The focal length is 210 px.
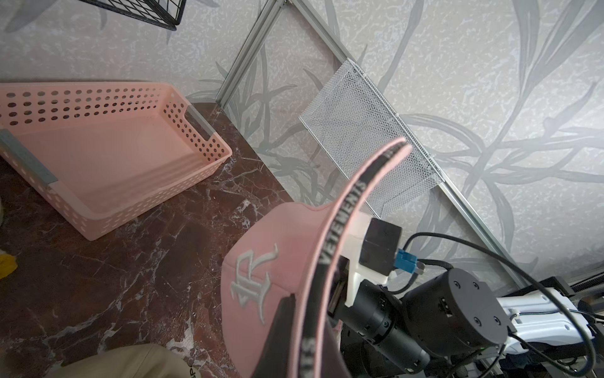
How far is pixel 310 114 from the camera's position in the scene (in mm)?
571

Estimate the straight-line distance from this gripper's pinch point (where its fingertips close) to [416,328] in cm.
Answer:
17.1

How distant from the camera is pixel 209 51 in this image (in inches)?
23.34

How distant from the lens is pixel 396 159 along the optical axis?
77mm

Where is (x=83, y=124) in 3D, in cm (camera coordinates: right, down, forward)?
(-39.7, -10.8, 38.7)

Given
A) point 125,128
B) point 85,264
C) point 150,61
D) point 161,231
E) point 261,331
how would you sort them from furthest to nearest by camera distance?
point 150,61
point 125,128
point 161,231
point 85,264
point 261,331

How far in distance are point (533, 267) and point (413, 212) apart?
1.050ft

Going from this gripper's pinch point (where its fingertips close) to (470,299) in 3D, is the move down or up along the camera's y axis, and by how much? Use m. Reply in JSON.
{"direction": "down", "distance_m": 0.040}

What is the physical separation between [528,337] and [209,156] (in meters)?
0.623

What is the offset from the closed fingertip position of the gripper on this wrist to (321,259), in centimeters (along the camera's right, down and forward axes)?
(0.6, -3.0, -2.9)

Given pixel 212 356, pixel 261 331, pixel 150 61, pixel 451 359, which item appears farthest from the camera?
pixel 150 61

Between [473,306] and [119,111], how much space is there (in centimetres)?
62.5

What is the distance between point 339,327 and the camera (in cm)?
21.9

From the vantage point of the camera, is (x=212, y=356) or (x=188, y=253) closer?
(x=212, y=356)

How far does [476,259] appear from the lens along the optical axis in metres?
0.616

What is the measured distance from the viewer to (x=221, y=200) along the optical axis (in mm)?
509

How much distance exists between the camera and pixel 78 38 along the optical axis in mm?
371

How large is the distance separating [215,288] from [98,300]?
0.525ft

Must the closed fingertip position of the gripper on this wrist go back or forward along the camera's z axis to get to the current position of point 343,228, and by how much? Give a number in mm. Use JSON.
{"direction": "back", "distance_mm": 28}

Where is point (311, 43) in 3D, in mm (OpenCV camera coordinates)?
(31, -392, 616)

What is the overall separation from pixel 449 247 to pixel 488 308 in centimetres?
53.4

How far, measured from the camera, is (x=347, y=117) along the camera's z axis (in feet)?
2.000

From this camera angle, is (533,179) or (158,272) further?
(533,179)

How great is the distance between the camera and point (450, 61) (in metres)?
0.510

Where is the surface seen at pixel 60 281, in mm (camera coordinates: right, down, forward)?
(-308, 112, 271)

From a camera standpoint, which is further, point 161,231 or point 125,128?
point 125,128

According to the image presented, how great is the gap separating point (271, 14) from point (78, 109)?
1.689 ft
